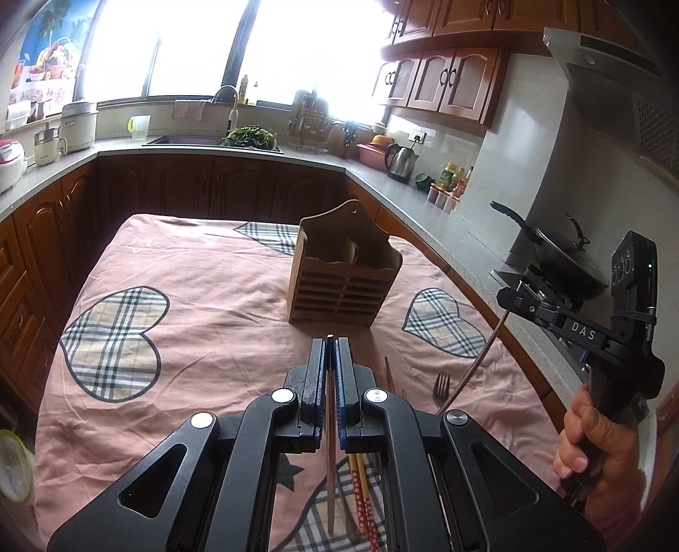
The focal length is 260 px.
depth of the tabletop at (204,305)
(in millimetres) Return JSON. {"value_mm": 365}
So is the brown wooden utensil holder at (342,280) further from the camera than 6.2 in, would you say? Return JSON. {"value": true}
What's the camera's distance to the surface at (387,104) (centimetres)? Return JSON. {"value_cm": 142.2}
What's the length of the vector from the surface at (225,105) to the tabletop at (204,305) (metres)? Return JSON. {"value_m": 1.623}
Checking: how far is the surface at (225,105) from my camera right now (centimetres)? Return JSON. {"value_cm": 136.6}
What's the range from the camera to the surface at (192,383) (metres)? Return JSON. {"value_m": 0.259}
